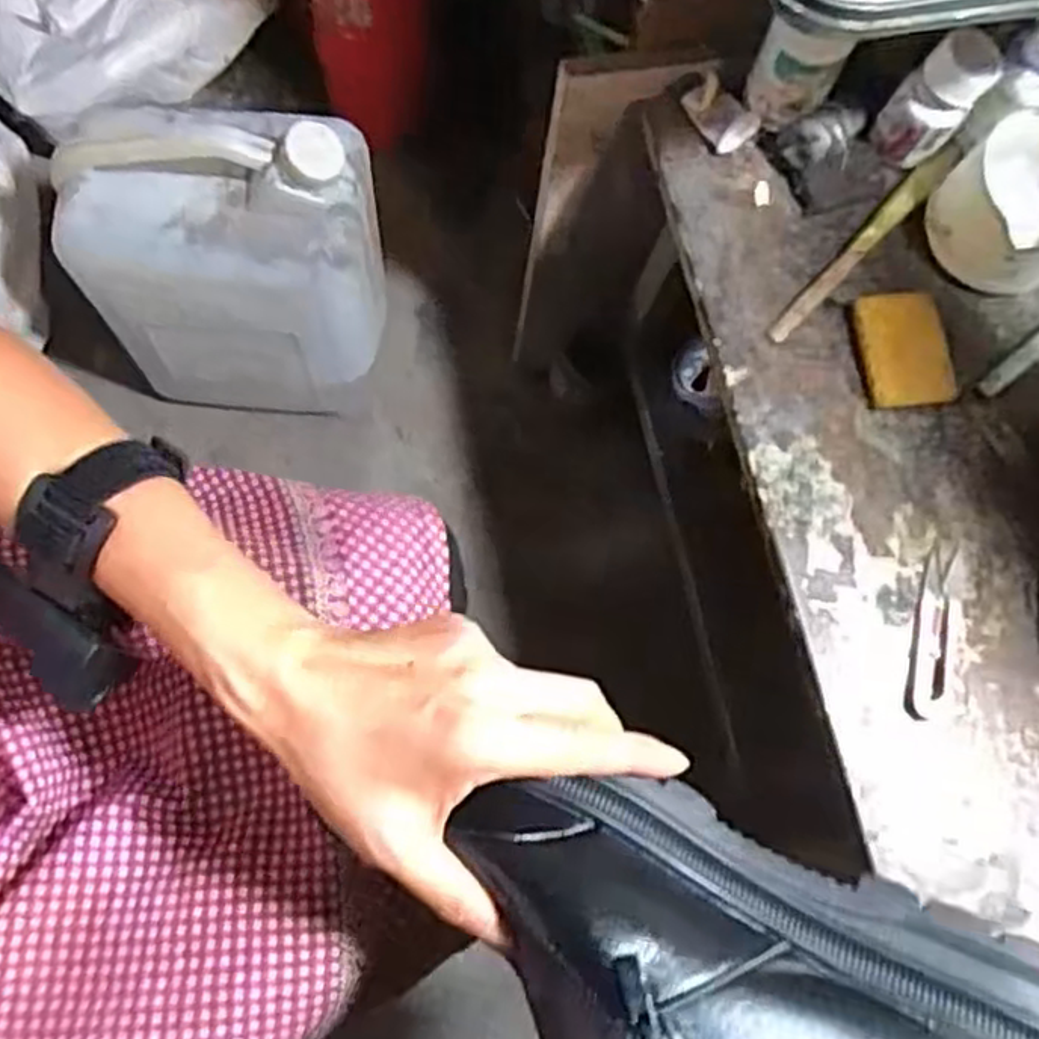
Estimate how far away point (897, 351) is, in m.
0.565
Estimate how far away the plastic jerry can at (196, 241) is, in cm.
81.5
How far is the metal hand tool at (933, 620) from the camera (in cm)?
53.0
